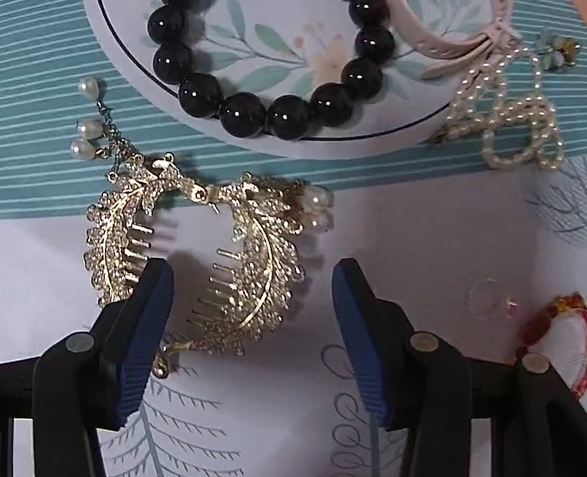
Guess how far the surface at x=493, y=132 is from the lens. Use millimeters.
142 mm
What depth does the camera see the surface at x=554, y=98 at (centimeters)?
14.9 cm
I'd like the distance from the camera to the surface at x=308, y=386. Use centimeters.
13.7 cm
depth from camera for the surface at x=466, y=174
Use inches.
5.6 in
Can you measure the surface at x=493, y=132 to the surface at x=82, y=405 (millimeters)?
162 mm
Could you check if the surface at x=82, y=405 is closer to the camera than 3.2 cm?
No
